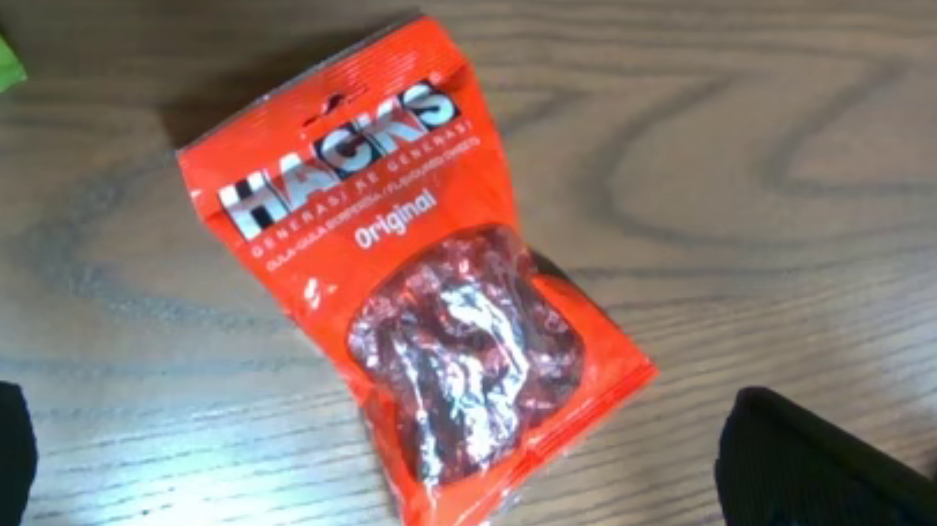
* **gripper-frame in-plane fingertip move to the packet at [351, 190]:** 0.006 m left, then 0.046 m down
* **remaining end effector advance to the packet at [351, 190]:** 0.147 m
